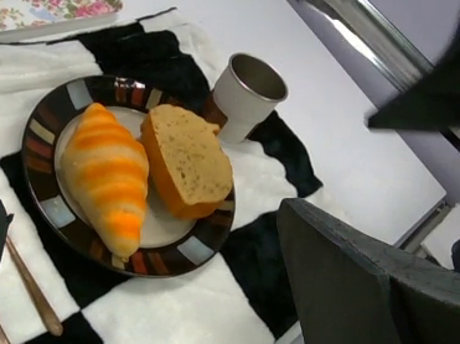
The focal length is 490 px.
> What about the metal cup seen at (248,93), within 0.74 metres of the jaw tips?
yes
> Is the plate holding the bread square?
No, it's round.
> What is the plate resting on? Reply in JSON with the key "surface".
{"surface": "black and white cloth"}
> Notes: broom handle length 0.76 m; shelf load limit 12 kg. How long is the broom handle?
0.76 m
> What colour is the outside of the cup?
White
